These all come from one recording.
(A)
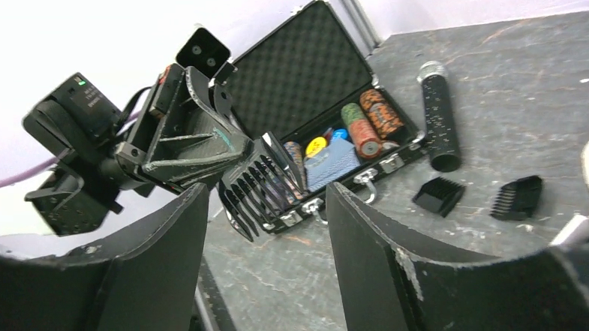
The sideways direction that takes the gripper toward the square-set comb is right.
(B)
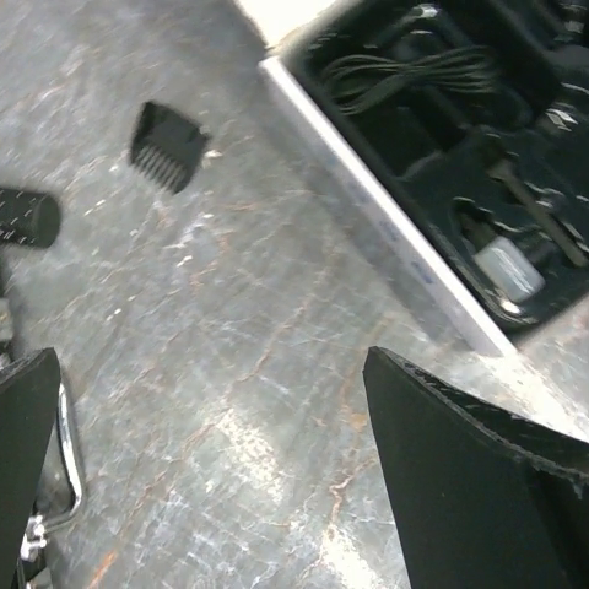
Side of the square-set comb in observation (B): left.
